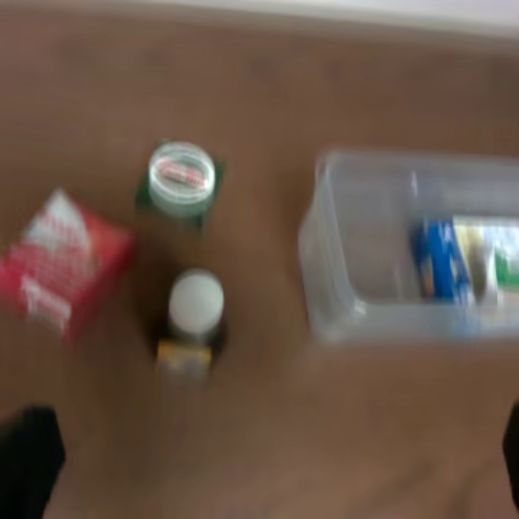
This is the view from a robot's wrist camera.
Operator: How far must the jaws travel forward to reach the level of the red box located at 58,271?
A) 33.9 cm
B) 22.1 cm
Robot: B
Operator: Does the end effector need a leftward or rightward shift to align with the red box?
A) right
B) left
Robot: B
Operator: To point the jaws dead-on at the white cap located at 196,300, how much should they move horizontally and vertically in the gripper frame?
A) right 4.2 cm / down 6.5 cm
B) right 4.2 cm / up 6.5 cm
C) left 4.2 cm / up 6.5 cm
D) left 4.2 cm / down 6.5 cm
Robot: D
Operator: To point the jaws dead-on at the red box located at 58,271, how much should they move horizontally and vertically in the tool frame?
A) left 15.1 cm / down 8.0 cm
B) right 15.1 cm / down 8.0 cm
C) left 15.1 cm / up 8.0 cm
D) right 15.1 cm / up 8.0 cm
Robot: A
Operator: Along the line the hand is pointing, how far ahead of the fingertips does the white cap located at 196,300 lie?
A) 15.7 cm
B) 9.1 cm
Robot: A
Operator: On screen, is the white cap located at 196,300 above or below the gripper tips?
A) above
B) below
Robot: A
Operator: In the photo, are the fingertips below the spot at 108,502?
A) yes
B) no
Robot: B
